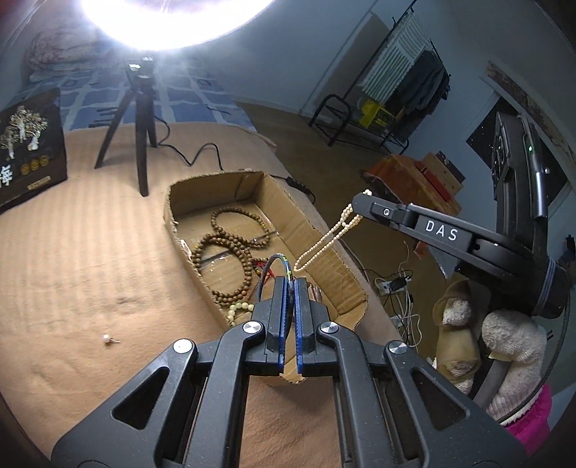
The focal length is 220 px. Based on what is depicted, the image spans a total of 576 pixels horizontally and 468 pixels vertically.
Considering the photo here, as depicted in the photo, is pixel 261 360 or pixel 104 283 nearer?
pixel 261 360

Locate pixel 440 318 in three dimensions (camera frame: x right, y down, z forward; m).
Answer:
(0.105, 0.063, 0.118)

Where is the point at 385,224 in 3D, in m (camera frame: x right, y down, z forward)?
(0.074, -0.002, 0.159)

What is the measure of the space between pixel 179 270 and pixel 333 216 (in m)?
0.920

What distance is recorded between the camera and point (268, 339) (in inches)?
2.89

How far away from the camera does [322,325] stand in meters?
0.078

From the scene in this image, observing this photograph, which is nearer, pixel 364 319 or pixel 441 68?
pixel 364 319

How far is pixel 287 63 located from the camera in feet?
4.860

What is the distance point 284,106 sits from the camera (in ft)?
6.083

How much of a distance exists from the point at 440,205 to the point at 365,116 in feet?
3.669

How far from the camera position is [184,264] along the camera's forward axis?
253 mm

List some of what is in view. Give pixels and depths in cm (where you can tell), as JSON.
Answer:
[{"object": "black tripod", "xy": [138, 118], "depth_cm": 23.2}, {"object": "cream pearl necklace", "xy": [326, 239]}, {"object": "small pearl earring", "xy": [107, 338]}, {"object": "thin dark bangle", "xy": [275, 260]}, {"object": "black printed bag", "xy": [25, 151]}, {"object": "cream bead bracelet", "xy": [239, 309]}]

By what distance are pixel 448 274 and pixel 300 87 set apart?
80.06 inches

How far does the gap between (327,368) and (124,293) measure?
238 millimetres

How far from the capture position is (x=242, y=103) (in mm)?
1591

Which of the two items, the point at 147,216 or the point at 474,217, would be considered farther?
the point at 474,217

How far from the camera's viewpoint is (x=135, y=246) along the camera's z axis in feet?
0.767

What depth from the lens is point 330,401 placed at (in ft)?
0.714
